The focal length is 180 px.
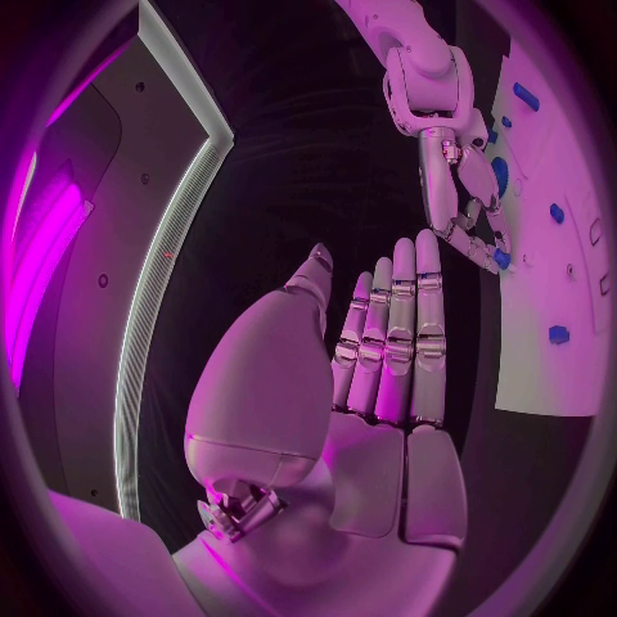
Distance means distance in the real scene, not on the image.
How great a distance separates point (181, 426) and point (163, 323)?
0.620 metres

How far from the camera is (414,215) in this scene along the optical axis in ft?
2.108

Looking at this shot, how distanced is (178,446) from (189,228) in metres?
1.274

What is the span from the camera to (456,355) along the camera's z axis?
0.488m

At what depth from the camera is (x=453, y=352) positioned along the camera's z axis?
0.495m

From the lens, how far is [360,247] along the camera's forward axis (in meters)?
0.688

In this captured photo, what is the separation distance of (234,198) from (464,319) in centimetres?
136.8

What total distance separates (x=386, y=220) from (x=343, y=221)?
18.6 centimetres

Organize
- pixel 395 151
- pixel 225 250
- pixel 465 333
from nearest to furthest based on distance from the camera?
1. pixel 465 333
2. pixel 395 151
3. pixel 225 250

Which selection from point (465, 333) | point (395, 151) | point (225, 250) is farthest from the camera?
point (225, 250)

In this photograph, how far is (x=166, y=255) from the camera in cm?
105.4

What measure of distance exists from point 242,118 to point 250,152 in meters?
0.418

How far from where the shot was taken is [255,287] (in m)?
0.813

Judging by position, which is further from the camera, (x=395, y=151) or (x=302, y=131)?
(x=302, y=131)

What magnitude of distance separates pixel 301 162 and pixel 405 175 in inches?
23.41

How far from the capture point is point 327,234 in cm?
75.0

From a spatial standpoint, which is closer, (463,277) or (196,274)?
(463,277)

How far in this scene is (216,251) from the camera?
976mm

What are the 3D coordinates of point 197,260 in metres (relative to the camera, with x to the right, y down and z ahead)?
(-0.766, -0.266, 1.029)

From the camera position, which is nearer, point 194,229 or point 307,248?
point 307,248

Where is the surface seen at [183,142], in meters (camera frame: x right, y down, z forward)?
(-1.026, -1.079, 0.942)

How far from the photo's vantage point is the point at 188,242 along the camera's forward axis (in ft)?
3.701

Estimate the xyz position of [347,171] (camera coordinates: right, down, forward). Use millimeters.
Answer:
(191, -573, 799)
